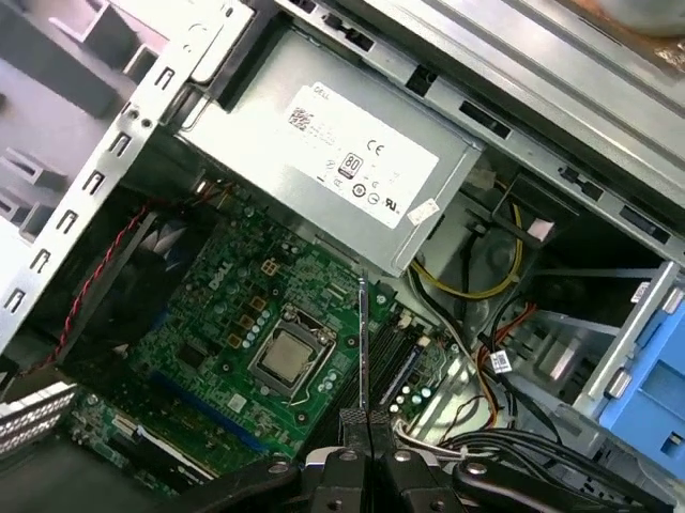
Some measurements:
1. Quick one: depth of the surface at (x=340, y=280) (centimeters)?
35.3 centimeters.
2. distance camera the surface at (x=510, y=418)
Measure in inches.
12.0 inches.
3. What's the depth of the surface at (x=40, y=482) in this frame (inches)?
11.8 inches.
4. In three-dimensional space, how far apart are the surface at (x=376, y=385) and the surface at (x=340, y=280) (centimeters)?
8.9 centimeters.
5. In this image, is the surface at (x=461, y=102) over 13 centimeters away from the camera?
Yes.
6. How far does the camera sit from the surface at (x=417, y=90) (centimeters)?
20.4 centimeters.
